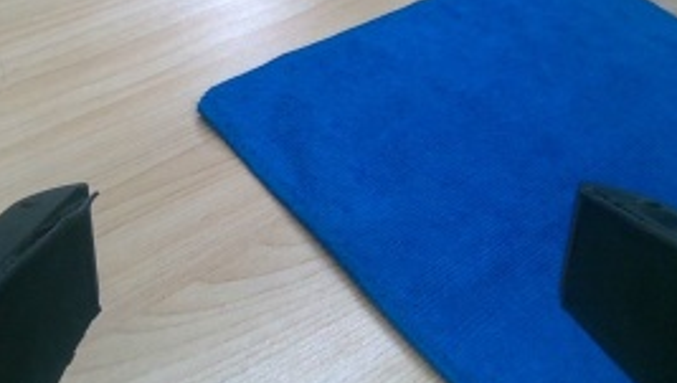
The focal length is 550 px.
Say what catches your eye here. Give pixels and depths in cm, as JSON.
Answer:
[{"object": "cloth", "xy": [515, 128], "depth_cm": 28.8}]

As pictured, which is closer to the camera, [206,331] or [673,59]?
[206,331]

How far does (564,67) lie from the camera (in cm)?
32.6

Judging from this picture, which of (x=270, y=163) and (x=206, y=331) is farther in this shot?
(x=270, y=163)

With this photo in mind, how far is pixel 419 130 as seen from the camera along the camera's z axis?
0.903 feet

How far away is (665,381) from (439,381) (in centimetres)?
12.7

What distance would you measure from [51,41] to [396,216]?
0.196m

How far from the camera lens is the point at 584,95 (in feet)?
1.033

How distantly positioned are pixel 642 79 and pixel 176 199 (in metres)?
0.270

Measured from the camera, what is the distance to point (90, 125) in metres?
0.241

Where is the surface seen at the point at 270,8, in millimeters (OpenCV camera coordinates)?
(-40, -106, 315)

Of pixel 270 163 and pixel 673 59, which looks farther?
pixel 673 59

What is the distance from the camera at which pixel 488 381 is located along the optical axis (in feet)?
0.676

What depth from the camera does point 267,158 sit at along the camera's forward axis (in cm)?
24.6

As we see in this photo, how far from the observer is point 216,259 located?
0.214m

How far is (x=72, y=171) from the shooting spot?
0.224 meters

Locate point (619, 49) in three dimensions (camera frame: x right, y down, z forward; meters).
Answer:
(0.165, -0.085, 0.345)

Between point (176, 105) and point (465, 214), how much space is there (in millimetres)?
143
